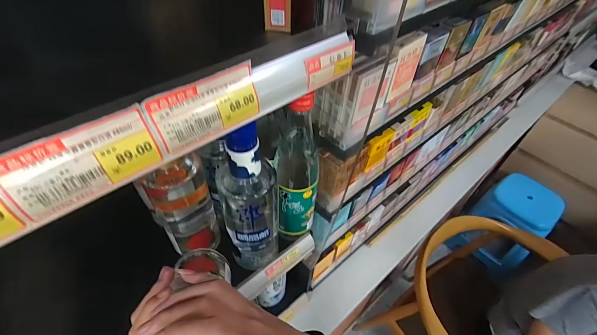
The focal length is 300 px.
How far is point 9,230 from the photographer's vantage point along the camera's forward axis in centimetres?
14.8

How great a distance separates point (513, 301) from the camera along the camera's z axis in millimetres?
883

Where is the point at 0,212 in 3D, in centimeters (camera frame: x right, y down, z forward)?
(-14.0, 2.1, 14.3)

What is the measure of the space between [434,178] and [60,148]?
3.218 feet

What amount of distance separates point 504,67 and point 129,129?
0.86m

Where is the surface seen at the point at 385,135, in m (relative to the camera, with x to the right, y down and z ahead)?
(0.140, -0.052, 0.493)

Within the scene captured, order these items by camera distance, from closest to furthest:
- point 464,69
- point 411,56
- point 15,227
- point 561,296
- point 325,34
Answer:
point 15,227 → point 325,34 → point 411,56 → point 464,69 → point 561,296

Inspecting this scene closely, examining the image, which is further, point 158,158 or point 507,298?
point 507,298

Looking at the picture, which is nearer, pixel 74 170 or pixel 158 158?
pixel 74 170

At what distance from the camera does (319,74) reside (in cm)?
24.1

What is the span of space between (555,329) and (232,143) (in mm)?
914

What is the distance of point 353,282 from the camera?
2.957 feet

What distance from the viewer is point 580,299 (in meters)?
0.69

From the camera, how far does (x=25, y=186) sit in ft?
0.48

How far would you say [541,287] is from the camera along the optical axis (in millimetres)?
786

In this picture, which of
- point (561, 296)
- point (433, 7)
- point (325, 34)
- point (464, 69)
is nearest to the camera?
point (325, 34)

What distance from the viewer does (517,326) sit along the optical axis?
34.59 inches

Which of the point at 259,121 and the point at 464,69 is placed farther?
the point at 464,69

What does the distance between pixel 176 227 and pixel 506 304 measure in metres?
0.98

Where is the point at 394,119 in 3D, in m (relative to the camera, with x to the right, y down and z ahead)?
(0.144, -0.072, 0.454)

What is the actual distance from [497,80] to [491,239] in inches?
40.14

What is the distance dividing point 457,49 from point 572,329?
2.422ft

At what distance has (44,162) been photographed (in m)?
0.15
